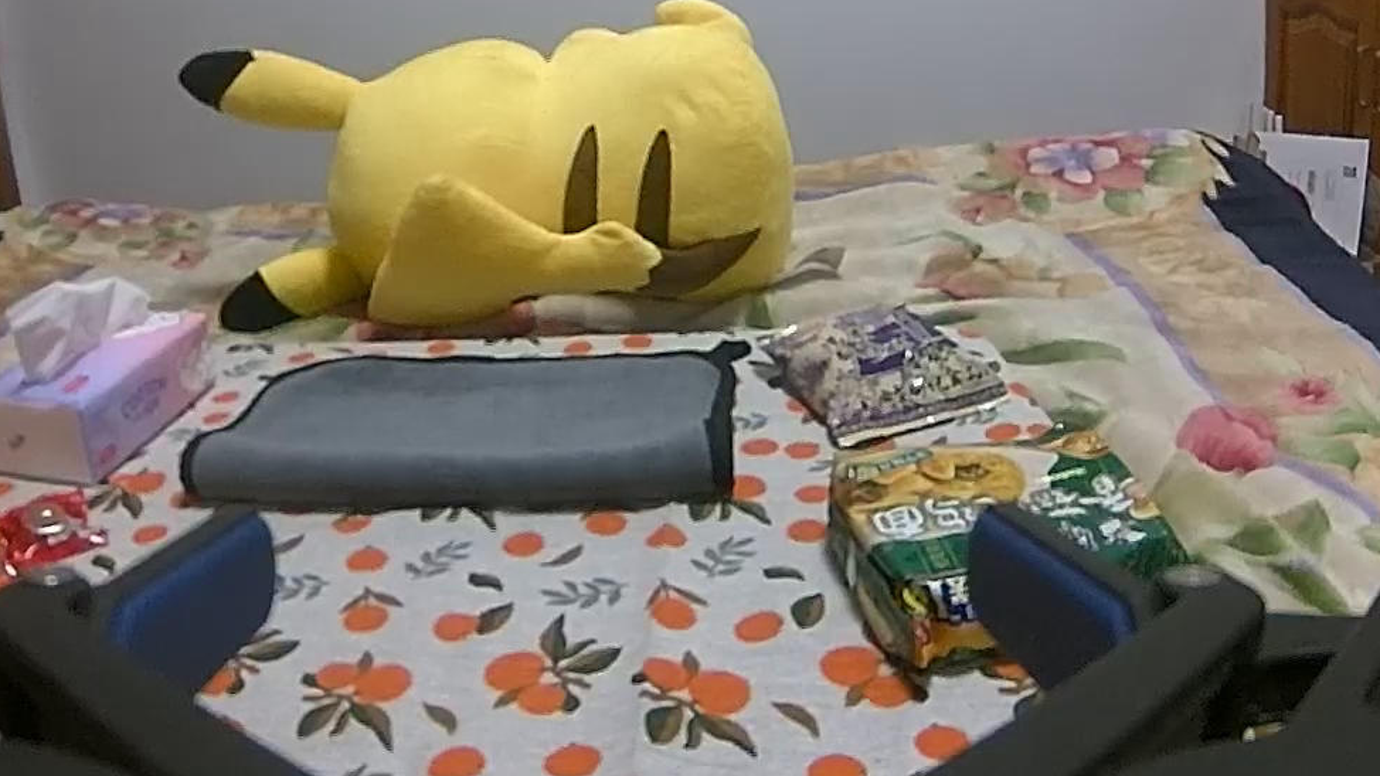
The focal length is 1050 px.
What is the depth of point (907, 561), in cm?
40.3
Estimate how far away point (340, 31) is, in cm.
194.3
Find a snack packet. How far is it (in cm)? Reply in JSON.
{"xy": [869, 370], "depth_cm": 61.7}
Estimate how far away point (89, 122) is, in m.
2.029
